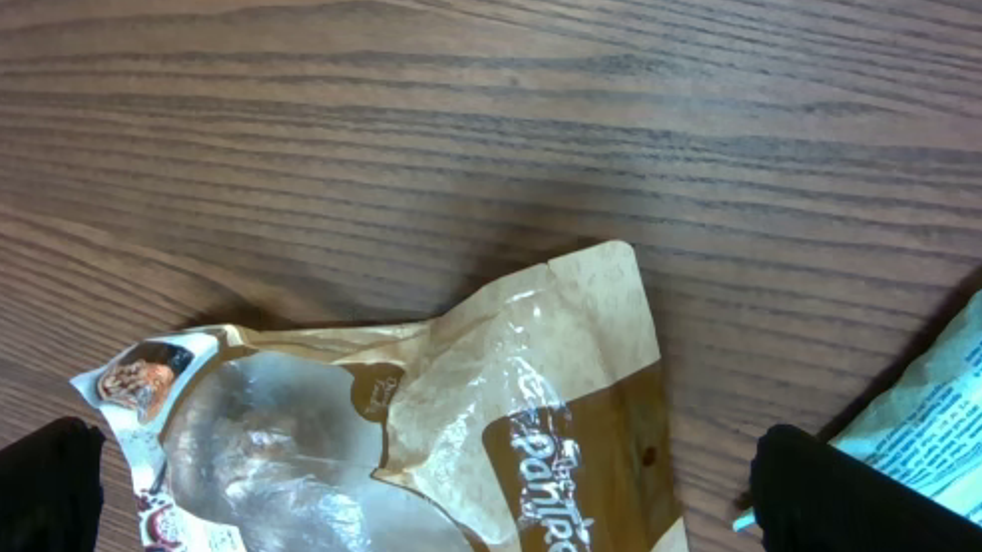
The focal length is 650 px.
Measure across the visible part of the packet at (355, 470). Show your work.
Physical size ≈ 20.2 cm
Edge pixels: (140, 515), (665, 406)
Size in the image = sqrt((665 - 140)^2 + (515 - 406)^2) = 536 px
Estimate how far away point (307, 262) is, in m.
0.262
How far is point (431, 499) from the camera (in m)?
0.217
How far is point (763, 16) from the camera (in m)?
0.218
